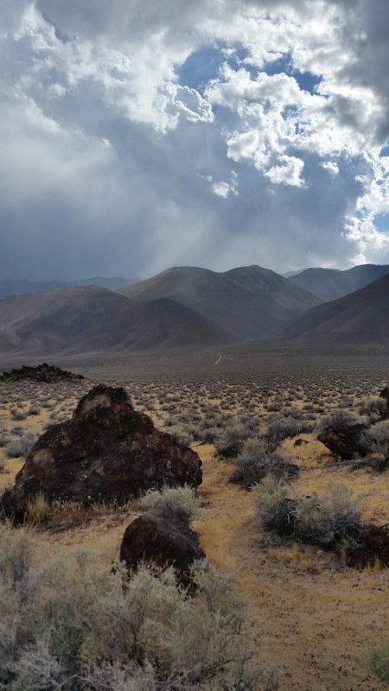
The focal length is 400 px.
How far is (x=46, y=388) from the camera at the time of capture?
36344 millimetres

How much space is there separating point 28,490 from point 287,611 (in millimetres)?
5205

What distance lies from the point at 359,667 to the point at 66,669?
8.42ft

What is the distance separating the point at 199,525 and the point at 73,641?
4.06m

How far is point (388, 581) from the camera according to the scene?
4.70m

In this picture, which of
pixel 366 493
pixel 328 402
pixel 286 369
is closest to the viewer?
pixel 366 493

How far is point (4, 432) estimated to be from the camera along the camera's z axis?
1764 cm

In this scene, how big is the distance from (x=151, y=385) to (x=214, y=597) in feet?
116

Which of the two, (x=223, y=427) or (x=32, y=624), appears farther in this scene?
(x=223, y=427)

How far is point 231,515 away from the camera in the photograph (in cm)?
705

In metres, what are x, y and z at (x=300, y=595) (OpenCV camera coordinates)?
(1.22, 2.88, 4.61)

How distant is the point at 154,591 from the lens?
2.89m

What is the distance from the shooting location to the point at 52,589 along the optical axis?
127 inches

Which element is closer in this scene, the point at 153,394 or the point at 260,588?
the point at 260,588

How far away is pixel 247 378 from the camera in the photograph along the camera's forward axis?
1658 inches

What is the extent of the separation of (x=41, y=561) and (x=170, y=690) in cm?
383

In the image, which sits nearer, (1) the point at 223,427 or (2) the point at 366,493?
(2) the point at 366,493

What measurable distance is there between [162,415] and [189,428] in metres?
6.47

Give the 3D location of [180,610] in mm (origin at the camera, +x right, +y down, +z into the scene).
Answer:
(-101, 1875, 2840)

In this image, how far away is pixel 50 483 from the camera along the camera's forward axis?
770cm

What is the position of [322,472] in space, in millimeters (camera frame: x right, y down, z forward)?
(2788, 2769, 8773)

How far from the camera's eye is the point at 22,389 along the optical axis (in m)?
34.6

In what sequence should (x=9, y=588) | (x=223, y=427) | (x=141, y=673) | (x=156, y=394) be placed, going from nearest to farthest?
(x=141, y=673) → (x=9, y=588) → (x=223, y=427) → (x=156, y=394)
